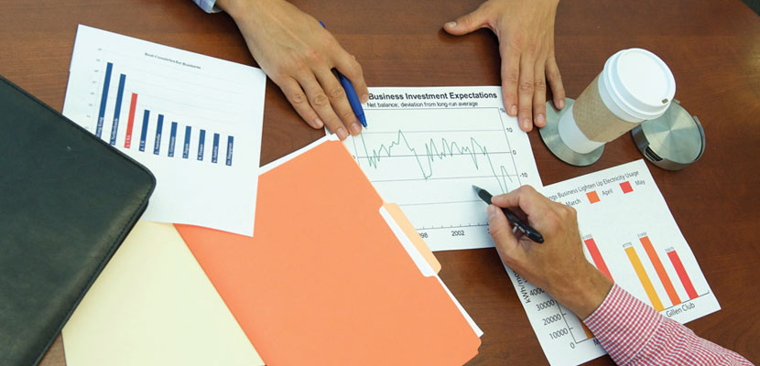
Of the disposable coffee cup and the metal coaster located at column 671, row 138, the one with the larger depth is the metal coaster.
At its longest, the bar chart printout located at column 175, row 124 measures roughly 27.2 cm.
The span of the black pen located at column 512, row 217 from edge to edge is 1.2 cm.
Based on the photo, the length of the blue ballpoint pen located at column 352, row 95 is estimated at 14.0 cm.
The breadth of the blue ballpoint pen located at column 352, row 95 is about 1.1 cm.
The width across the metal coaster located at column 671, row 138 works out to 9.7 cm.
The disposable coffee cup is roughly 7.2 cm across.
